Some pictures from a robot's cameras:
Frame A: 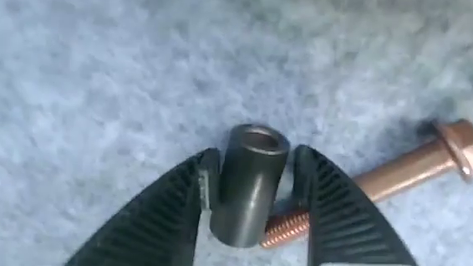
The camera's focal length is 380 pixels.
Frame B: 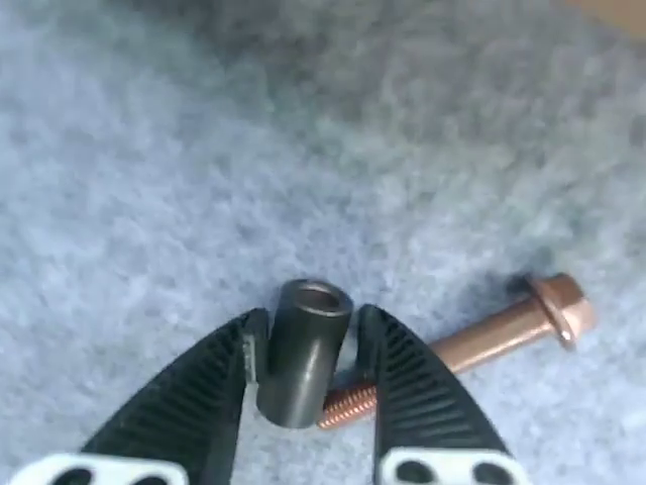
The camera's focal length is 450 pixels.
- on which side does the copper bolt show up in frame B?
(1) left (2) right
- 2
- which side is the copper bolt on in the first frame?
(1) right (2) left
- 1
